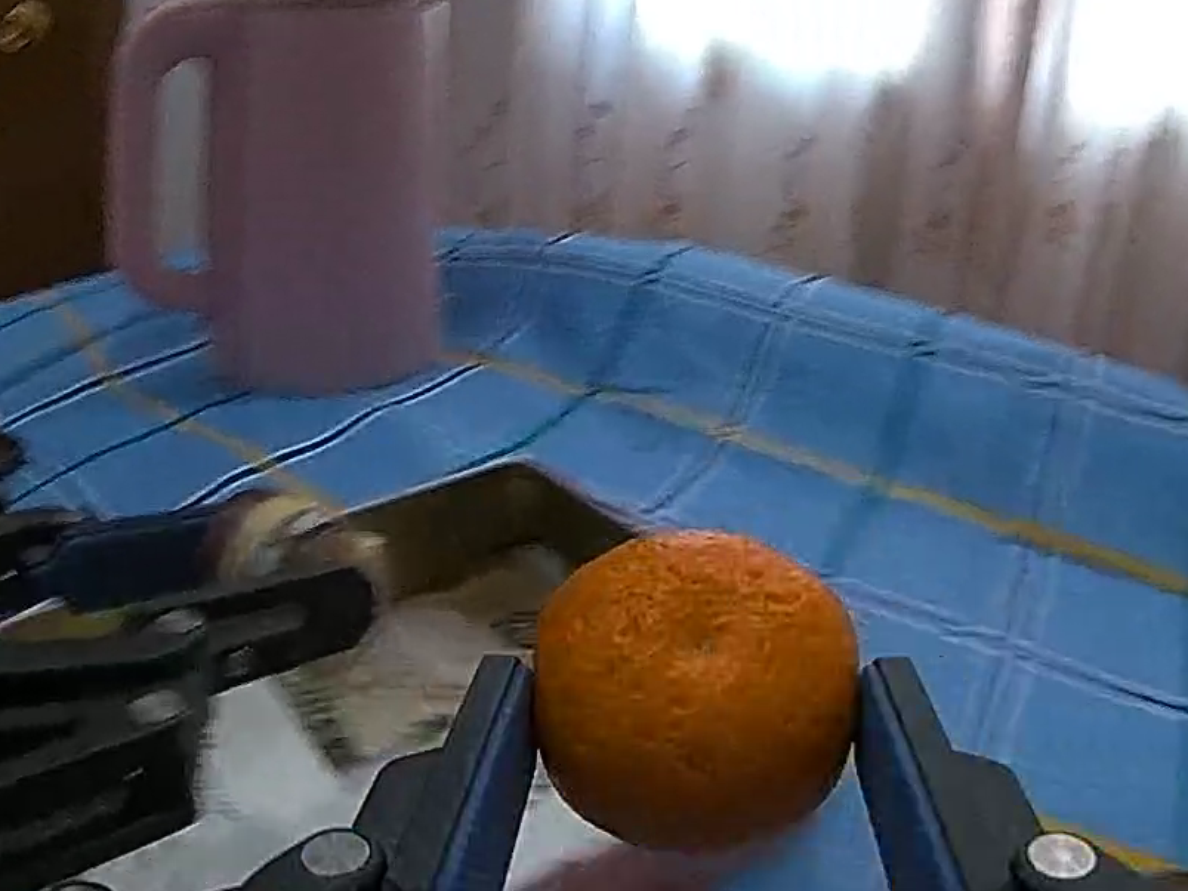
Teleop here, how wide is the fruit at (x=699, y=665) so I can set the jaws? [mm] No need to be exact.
41 millimeters

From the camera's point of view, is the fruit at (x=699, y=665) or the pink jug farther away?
the pink jug

